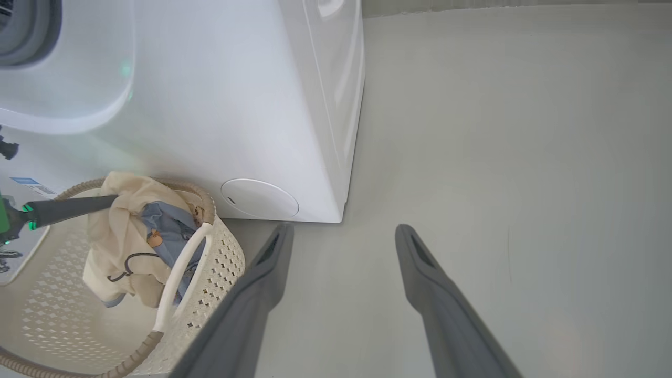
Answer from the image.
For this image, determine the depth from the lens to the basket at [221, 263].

0.306 metres

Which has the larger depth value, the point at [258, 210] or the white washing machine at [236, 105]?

The point at [258, 210]

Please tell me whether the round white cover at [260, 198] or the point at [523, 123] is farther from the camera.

The point at [523, 123]

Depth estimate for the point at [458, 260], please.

0.343 metres

